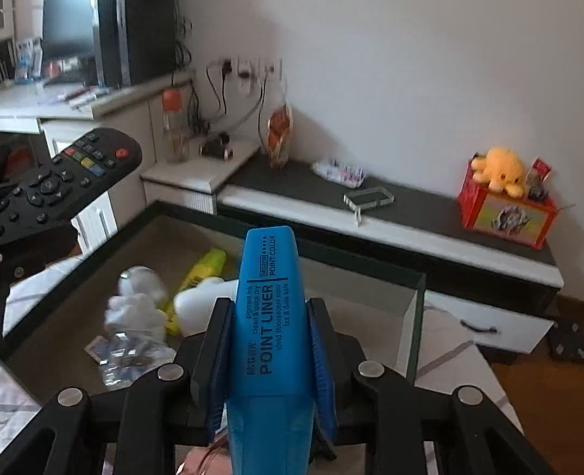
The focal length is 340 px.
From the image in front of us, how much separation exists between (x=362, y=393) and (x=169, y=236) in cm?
30.9

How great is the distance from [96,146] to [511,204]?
1.07 metres

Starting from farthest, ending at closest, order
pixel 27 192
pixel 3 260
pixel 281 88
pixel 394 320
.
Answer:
pixel 281 88 → pixel 394 320 → pixel 27 192 → pixel 3 260

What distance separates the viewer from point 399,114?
1045 millimetres

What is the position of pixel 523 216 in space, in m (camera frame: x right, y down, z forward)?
(0.743, -0.057, 0.882)

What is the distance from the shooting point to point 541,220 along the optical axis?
2.837 feet

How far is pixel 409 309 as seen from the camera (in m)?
0.28

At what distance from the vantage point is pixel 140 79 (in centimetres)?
94.7

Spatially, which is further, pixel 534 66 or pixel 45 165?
pixel 534 66

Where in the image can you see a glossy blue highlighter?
(268, 341)

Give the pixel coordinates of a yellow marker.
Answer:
[204, 271]

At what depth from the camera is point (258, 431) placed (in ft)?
0.25

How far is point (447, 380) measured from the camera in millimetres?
241

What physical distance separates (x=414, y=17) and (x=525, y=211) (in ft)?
2.31

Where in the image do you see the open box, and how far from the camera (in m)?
[415, 314], 0.250 m

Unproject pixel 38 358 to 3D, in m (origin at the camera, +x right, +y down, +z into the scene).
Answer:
(-0.203, 0.102, 0.202)

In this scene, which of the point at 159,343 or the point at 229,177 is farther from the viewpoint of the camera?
the point at 229,177

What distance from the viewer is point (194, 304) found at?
236 mm

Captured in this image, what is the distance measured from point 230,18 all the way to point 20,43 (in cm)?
147.8

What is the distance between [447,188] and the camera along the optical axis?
1.13 metres
